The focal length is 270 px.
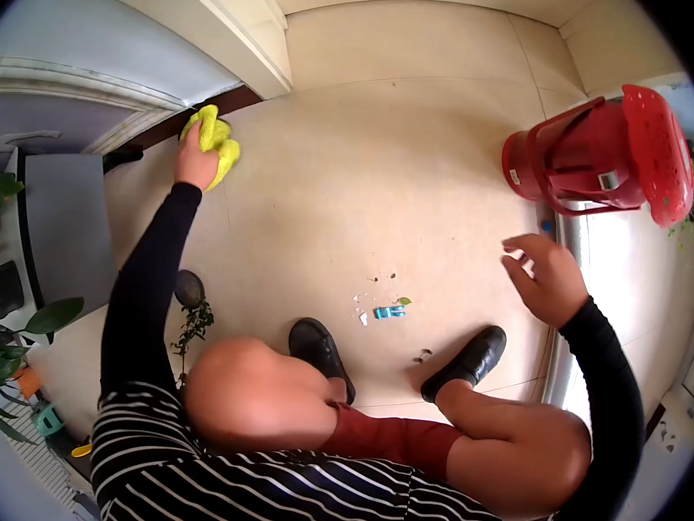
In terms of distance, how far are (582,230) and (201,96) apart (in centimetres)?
86.7

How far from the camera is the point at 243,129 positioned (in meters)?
0.526

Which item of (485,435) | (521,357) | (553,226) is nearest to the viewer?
(485,435)

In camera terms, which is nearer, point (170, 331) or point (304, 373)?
point (304, 373)

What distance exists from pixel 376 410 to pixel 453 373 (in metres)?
0.238

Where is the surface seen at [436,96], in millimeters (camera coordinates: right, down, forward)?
(198, -350, 480)

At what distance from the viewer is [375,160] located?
0.532 meters

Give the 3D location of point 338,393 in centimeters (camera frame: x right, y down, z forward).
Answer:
(-1.5, 28.5, 53.1)

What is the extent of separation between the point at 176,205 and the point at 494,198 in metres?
0.615

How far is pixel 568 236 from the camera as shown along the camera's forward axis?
0.458 meters

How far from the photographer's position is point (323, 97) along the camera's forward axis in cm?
50.5

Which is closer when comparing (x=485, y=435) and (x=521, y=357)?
(x=485, y=435)

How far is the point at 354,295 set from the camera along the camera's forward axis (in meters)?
0.596

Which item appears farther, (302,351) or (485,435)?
(302,351)

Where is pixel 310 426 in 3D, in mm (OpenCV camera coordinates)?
(-38, 186, 262)

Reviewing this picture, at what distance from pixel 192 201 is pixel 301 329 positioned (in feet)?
1.234

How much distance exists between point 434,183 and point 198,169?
45.1 centimetres

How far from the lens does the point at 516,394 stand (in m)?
0.645

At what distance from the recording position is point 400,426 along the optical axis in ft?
1.538

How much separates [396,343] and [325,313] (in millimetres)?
183

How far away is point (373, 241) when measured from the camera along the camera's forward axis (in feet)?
1.872

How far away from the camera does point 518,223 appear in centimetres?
52.8

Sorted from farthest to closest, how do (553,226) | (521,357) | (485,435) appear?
1. (521,357)
2. (553,226)
3. (485,435)
